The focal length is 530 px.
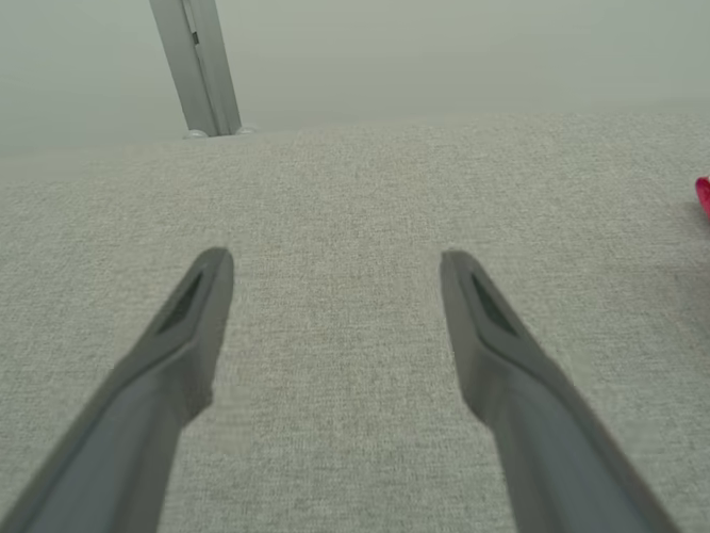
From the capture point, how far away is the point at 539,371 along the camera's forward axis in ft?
0.261

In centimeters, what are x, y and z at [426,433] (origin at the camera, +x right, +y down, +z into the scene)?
(2.5, 5.9, 19.5)

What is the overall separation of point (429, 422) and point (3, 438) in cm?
16.3

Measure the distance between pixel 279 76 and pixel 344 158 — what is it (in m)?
0.359

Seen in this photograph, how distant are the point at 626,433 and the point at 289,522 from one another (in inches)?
4.69

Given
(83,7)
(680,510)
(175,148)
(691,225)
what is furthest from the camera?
(83,7)

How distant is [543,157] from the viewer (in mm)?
337

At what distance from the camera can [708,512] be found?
0.567 ft

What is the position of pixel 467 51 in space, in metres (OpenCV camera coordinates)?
(0.141, -0.265, 0.642)

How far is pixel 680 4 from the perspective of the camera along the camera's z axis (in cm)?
61.8

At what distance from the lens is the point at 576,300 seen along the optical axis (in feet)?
0.783

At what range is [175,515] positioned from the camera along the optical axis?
17.6 cm

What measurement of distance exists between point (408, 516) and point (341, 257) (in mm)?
126

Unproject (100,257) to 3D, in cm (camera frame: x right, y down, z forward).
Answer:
(-13.8, -0.4, 27.7)

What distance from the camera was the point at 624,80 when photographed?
26.53 inches

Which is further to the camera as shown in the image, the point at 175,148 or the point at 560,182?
the point at 175,148

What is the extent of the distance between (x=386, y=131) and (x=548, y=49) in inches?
14.62

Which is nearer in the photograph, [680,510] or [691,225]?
[680,510]

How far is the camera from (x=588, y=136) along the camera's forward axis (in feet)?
1.176

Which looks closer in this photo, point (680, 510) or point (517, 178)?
point (680, 510)

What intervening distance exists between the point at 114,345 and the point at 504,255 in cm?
18.6

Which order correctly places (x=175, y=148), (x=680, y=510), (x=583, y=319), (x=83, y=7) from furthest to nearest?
(x=83, y=7) > (x=175, y=148) > (x=583, y=319) > (x=680, y=510)

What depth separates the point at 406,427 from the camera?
0.196 metres
